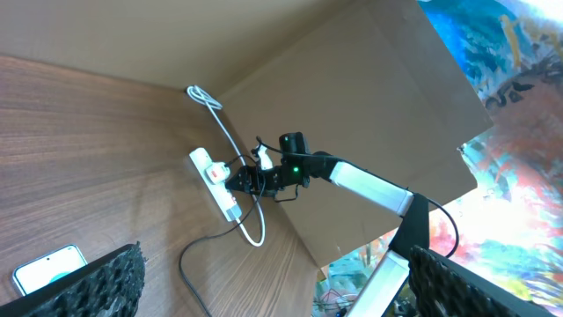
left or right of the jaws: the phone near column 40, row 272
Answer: Looks like left.
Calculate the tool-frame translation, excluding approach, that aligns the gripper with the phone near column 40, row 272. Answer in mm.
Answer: Move the gripper 263 millimetres left and 173 millimetres down.
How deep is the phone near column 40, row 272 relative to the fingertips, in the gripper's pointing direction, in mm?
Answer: About 149 millimetres along the axis.
